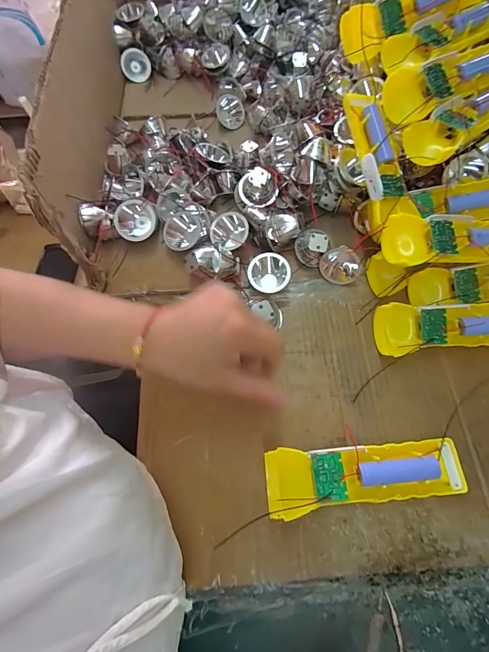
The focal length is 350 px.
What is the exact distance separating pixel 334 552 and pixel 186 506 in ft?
0.42

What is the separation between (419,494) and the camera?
274mm

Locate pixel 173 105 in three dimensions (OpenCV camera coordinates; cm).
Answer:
(-10.5, -33.3, 50.7)

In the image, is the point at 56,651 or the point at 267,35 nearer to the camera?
the point at 56,651

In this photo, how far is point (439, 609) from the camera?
0.863ft

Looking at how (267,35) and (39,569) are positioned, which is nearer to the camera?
(39,569)

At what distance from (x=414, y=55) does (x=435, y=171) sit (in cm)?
11.6

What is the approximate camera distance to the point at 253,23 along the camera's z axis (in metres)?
0.49

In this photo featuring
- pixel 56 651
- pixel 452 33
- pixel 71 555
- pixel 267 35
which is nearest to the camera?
pixel 56 651

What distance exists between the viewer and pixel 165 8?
491 millimetres

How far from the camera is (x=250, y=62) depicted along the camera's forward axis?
1.585 feet

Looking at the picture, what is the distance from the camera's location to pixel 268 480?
0.29 m

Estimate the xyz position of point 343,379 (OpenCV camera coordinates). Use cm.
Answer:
(9.9, 5.2, 33.6)

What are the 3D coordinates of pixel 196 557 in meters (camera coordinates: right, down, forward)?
(-0.037, 0.185, 0.295)

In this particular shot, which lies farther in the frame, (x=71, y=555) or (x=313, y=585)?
(x=313, y=585)

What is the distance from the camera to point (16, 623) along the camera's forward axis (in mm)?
166

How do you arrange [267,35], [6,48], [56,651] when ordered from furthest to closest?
[6,48], [267,35], [56,651]

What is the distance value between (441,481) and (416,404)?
0.07 meters

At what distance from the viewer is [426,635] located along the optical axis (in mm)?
259

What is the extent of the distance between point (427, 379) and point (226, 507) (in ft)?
0.71

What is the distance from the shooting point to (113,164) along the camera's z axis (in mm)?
434

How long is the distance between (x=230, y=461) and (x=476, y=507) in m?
0.21

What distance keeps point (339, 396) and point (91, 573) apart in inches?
8.92
